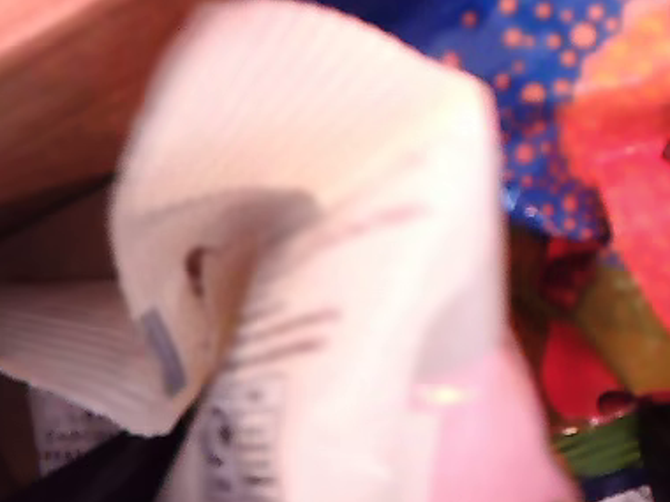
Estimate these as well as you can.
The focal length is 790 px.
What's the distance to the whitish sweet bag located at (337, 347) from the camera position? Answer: 75 mm
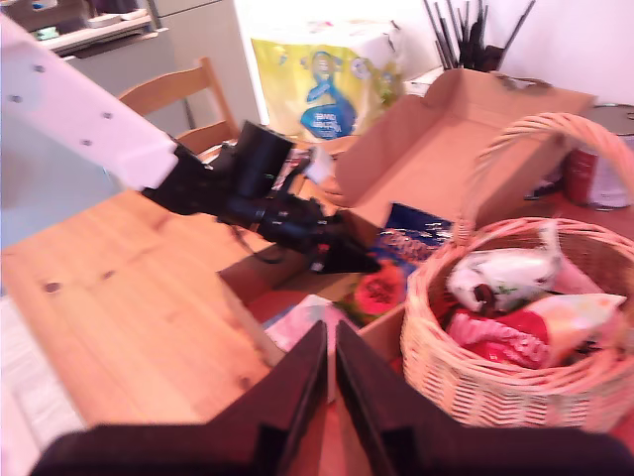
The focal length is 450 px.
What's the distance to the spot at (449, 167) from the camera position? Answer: 581 mm
